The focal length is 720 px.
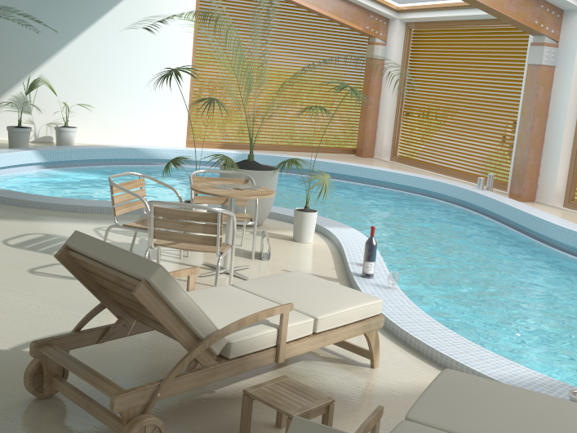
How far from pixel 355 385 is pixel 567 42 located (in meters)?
8.89

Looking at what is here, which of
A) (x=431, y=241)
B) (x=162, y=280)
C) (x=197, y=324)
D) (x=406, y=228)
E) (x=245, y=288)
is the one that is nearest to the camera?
(x=162, y=280)

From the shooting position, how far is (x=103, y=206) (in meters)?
7.94

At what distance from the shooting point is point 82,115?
538 inches

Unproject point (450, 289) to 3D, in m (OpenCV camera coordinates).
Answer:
(1.60, 0.72, 7.23)

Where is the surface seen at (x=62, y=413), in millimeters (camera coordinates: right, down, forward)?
(-1086, 946, 3496)

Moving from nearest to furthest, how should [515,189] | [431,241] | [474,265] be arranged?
[474,265] < [431,241] < [515,189]

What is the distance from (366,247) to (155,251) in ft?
6.38

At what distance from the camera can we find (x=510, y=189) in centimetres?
1196

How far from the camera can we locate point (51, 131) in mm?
13499

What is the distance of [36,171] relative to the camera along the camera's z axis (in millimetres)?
11840

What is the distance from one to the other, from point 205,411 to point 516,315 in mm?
3837

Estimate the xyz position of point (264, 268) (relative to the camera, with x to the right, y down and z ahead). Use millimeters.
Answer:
(-209, 454, 6382)

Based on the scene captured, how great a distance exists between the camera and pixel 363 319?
426cm

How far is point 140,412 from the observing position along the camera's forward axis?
10.2 ft

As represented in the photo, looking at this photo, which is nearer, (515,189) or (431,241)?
(431,241)

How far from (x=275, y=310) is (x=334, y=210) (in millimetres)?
7342

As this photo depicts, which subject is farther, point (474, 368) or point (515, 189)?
point (515, 189)

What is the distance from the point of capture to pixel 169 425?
137 inches

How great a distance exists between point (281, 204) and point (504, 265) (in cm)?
369

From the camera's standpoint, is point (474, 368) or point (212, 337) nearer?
point (212, 337)

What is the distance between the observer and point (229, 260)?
6102 mm

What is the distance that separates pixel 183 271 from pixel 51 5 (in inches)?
414
